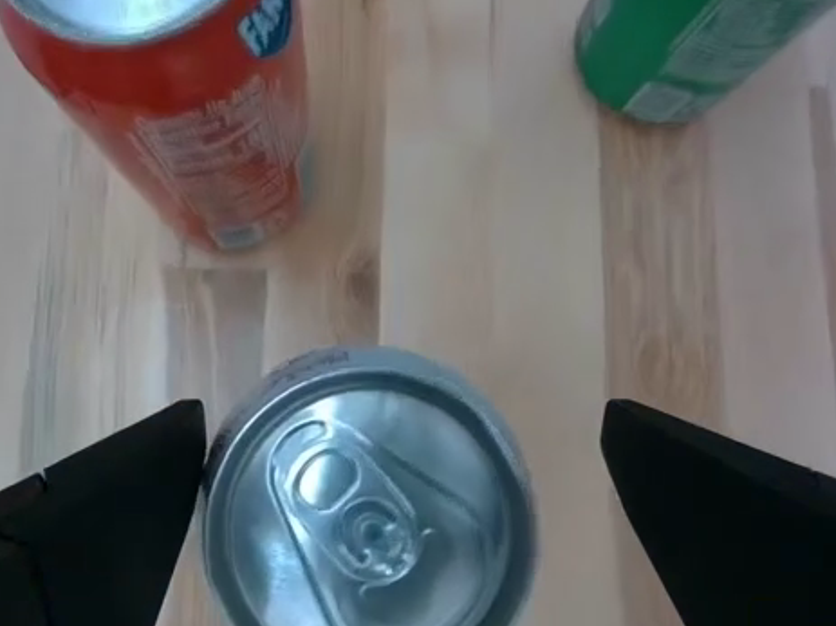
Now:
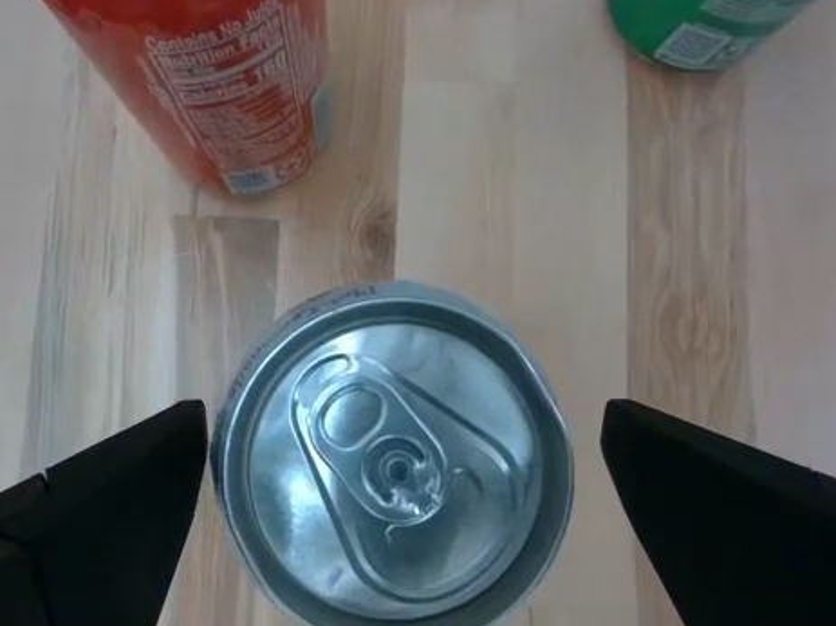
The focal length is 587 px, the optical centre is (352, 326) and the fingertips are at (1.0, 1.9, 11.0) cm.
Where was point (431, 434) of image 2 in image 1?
[403, 497]
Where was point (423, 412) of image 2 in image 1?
[396, 476]
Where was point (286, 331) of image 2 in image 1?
[267, 395]
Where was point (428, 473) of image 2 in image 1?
[400, 534]
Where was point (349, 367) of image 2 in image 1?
[324, 433]
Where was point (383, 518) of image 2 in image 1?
[357, 578]
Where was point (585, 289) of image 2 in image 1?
[565, 334]
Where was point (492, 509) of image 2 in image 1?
[461, 569]
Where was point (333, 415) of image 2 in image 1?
[308, 479]
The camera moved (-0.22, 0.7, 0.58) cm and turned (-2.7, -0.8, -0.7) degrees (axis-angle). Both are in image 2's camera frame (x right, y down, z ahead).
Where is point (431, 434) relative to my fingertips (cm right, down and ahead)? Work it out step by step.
Same point in image 1: (403, 497)
Lens distortion: small
With the camera's turn undone = (403, 497) rotated by (2.7, 0.8, 0.7) degrees = (409, 468)
Disparity in y = 468 - 434 = 34 px
Pixels from centre = 468 - 326 = 142 px
Depth = (focal length * move down - pixels from centre * move ahead) / disparity = (587 * 0.7 - 142 * 0.58) / 34 = (410.9 - 82.36) / 34 = 328.54 / 34 = 9.7 cm
Right of the camera = (x - centre x) * depth / focal length = (431 - 352) * 9.7 / 587 = 1.3 cm
Down from the camera = (y - centre y) * depth / focal length = (434 - 326) * 9.7 / 587 = 1.8 cm
Offset = (right, down, depth) - fingertips = (1.3, 1.8, 9.7) - (1.0, 1.9, 11.0) = (0.3, -0.1, -1.3) cm
Between the fingers? yes
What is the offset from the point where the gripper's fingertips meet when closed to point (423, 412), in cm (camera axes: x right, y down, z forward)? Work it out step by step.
Same point in image 1: (396, 476)
Lens distortion: small
With the camera's turn undone = (396, 476) rotated by (2.7, 0.8, 0.7) degrees = (402, 448)
Disparity in y = 448 - 412 = 36 px
Pixels from centre = 448 - 326 = 122 px
Depth = (focal length * move down - pixels from centre * move ahead) / disparity = (587 * 0.7 - 122 * 0.58) / 36 = (410.9 - 70.76) / 36 = 340.14 / 36 = 9.4 cm
Right of the camera = (x - centre x) * depth / focal length = (423 - 352) * 9.4 / 587 = 1.1 cm
Down from the camera = (y - centre y) * depth / focal length = (412 - 326) * 9.4 / 587 = 1.4 cm
Offset = (right, down, depth) - fingertips = (1.1, 1.4, 9.4) - (1.0, 1.9, 11.0) = (0.1, -0.5, -1.6) cm
Between the fingers? maybe
